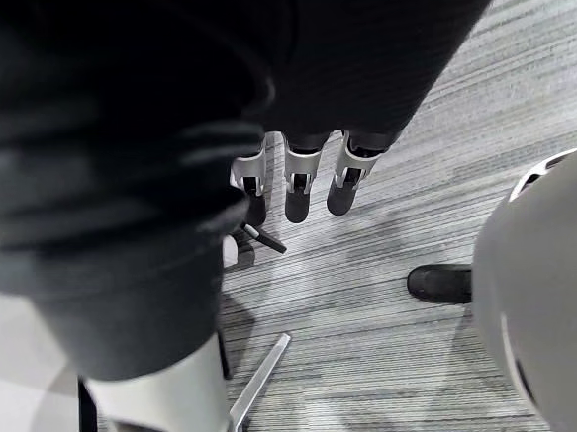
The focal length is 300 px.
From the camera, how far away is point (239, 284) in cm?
68.1

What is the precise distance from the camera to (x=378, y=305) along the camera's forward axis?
1.788 feet

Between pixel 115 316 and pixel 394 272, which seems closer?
pixel 115 316

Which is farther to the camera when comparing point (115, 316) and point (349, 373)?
point (349, 373)

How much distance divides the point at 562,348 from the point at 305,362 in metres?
0.508

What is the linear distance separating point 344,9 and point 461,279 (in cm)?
52.9

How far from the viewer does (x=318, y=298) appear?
595 millimetres

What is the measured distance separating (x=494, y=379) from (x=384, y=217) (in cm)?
30.8

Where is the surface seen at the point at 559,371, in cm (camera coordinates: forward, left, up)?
(14.0, -13.0, -7.5)

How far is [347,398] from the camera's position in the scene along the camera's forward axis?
535 millimetres

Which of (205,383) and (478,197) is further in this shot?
(478,197)

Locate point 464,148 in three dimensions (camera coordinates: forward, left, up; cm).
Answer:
(53.3, -30.4, 11.5)

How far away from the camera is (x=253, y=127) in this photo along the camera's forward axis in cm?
6.0

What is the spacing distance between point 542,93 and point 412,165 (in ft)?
0.719

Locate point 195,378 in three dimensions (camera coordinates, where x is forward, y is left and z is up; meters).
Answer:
(0.062, 0.020, -0.035)

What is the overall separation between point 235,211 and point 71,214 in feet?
0.090

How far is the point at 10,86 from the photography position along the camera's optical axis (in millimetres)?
37

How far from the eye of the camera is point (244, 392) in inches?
22.77

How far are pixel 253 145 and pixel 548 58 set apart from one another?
663 mm

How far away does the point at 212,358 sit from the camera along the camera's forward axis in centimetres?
6.6

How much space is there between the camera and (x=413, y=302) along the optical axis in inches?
20.56
